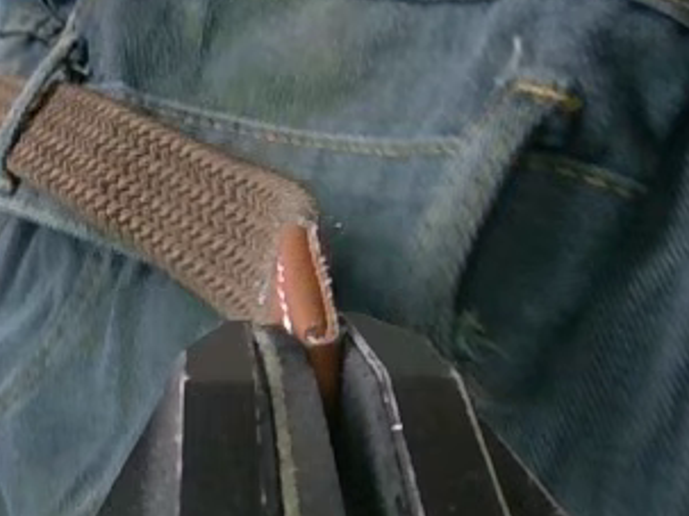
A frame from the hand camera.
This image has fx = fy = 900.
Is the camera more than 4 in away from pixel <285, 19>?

yes

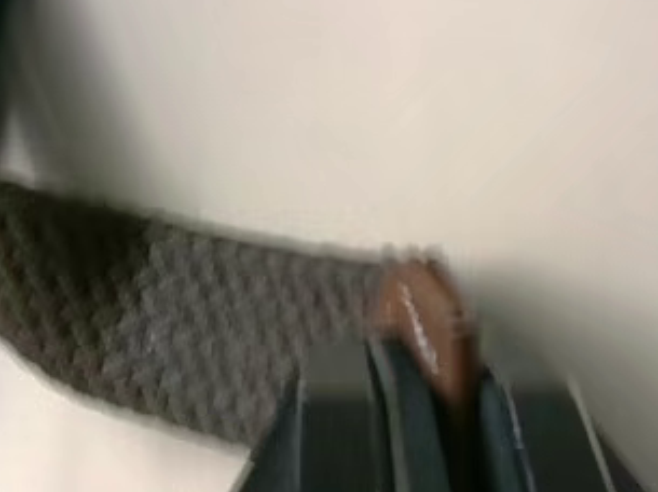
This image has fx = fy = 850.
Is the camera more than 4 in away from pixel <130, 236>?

yes

